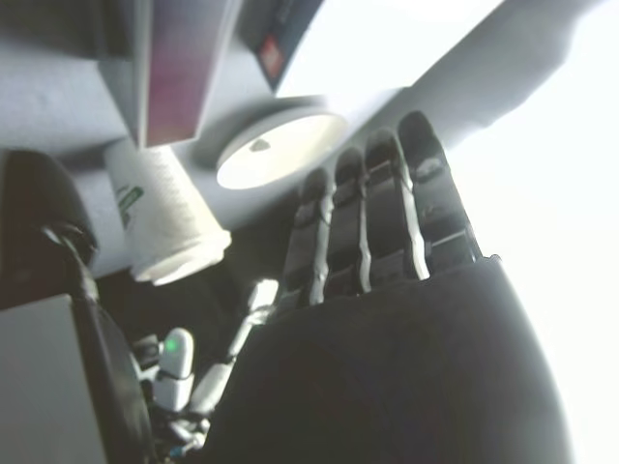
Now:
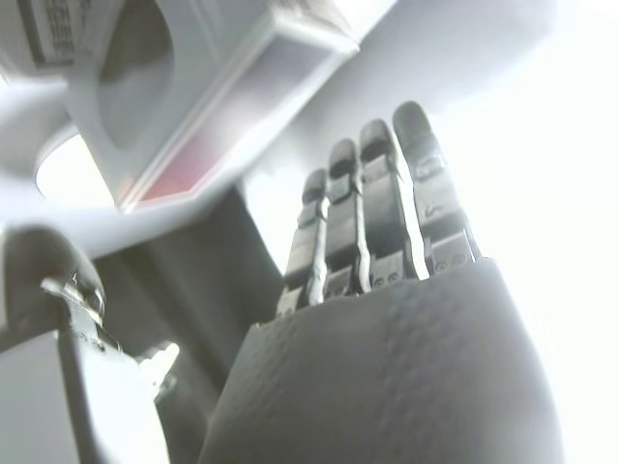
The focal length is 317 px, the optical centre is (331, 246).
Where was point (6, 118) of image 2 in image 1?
[220, 119]
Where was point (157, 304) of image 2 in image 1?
[222, 294]
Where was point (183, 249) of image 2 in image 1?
[246, 246]
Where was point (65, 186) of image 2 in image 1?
[227, 170]
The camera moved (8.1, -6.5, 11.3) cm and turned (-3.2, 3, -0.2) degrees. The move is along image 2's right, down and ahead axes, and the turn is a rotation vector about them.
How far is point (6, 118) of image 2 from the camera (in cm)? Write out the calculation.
In image 1: (220, 119)
Lens distortion: too large to triangulate
Depth by eye ≈ 20.1 cm
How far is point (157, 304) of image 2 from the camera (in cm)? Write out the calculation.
In image 1: (222, 294)
Lens distortion: small
Corrected for the turn = (222, 294) rotated by (3.2, -3, 0.2) degrees = (204, 276)
Shift in x = 204 − 157 = 47 px
Pixels from centre = 204 − 331 = -127 px
Depth = (focal length × move right − pixels from centre × move ahead) / shift = (317 × 8.1 − (-127) × 11.3) / 47 = (2567.7 − (-1435.1)) / 47 = 4002.8 / 47 = 85.2 cm
